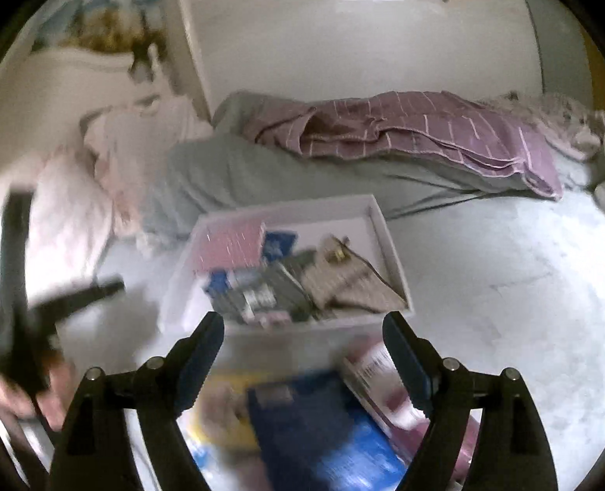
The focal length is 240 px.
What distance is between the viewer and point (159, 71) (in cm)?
78.7

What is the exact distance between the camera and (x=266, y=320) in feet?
0.678

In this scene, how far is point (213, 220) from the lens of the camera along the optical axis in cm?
35.6

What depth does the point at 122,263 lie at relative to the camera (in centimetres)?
42.6

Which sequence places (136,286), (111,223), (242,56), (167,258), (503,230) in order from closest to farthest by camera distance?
(503,230)
(136,286)
(167,258)
(111,223)
(242,56)

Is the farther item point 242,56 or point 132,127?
point 242,56

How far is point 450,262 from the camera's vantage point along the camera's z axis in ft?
0.859

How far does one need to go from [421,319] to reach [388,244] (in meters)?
0.093

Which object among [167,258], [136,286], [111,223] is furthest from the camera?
[111,223]

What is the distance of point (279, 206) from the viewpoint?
0.342 meters

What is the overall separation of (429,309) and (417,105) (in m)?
0.810

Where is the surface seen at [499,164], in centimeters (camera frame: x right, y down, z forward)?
(32.7, -13.7, 27.9)

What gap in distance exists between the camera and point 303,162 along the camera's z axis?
0.346 m

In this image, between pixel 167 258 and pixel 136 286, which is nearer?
pixel 136 286

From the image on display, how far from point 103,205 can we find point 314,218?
0.615m

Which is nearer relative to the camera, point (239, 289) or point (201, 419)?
point (201, 419)

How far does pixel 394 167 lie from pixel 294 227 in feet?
0.576

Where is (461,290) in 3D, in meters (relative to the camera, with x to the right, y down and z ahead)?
(0.182, 0.050, 0.227)

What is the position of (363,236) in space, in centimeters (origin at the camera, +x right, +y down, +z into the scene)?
(8.4, -1.2, 32.0)

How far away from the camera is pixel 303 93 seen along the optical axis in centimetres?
94.9

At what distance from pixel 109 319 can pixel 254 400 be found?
1.075ft

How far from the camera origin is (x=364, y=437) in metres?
0.127
